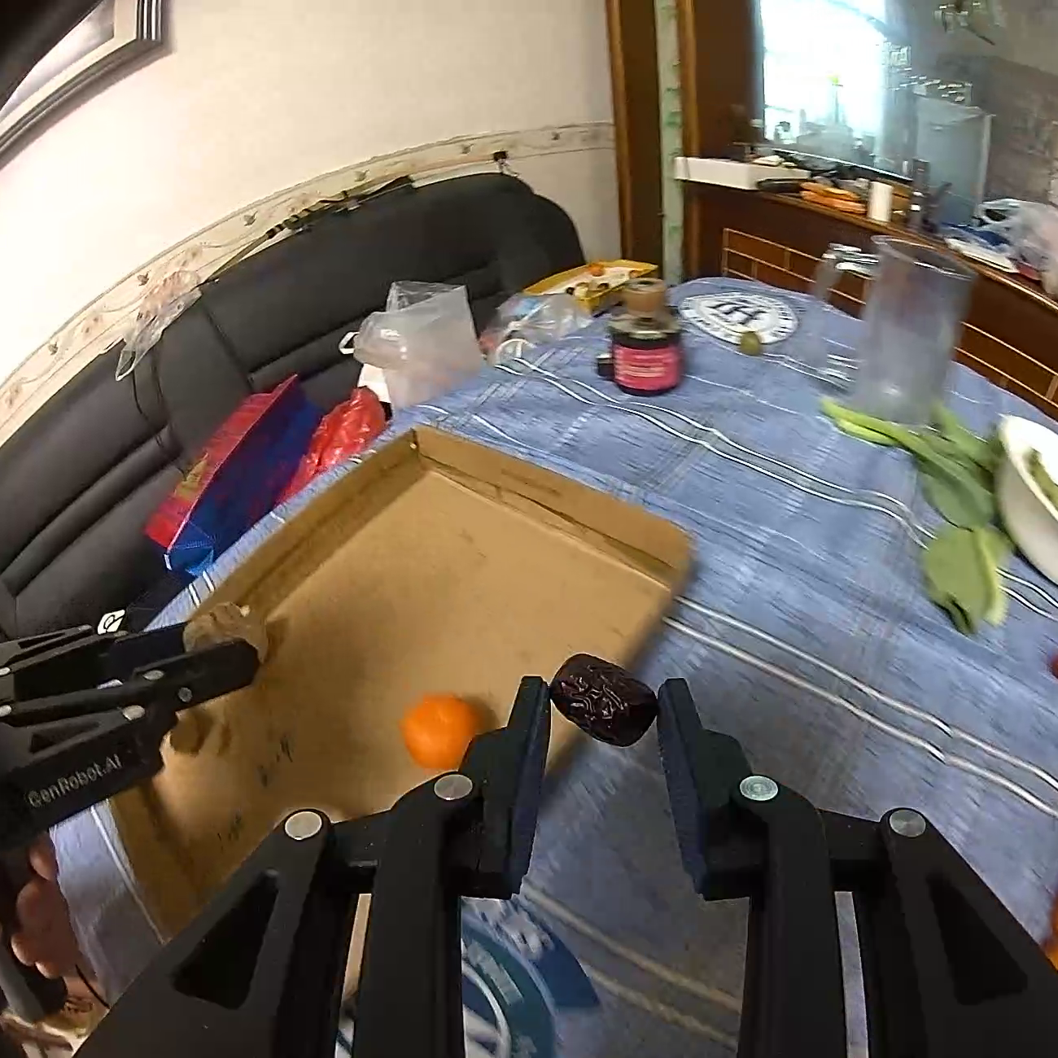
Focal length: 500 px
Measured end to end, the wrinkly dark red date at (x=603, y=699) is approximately 0.027 m.
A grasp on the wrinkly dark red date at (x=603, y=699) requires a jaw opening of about 0.019 m.
